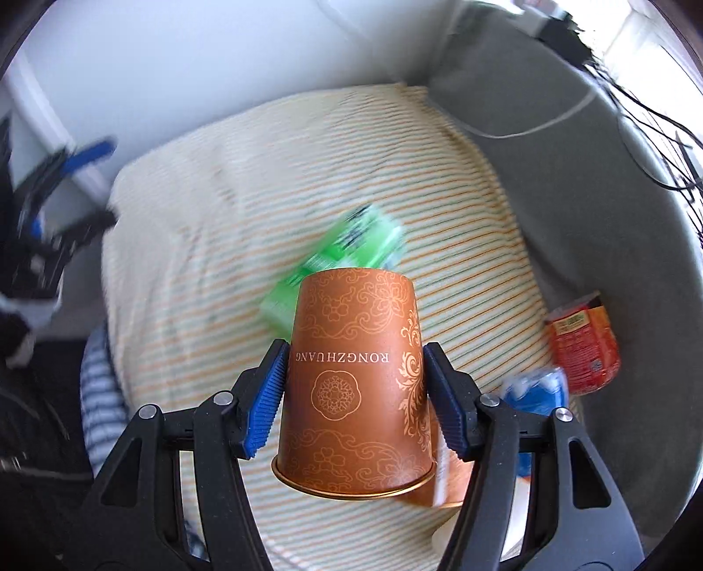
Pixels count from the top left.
In this image, the depth of the point at x=341, y=457 is roughly 7.2 cm.
The camera is separated from the point at x=500, y=93 by 24.7 cm.
Of the point at x=295, y=299 and the point at x=198, y=191, the one in front from the camera's view is the point at x=295, y=299.
The scene depth at the point at x=541, y=201 is 25.3 cm.
In this image, the depth of the point at x=184, y=197 is roughly 23.7 cm.
The photo places the point at x=397, y=160 at a depth of 27.5 cm.
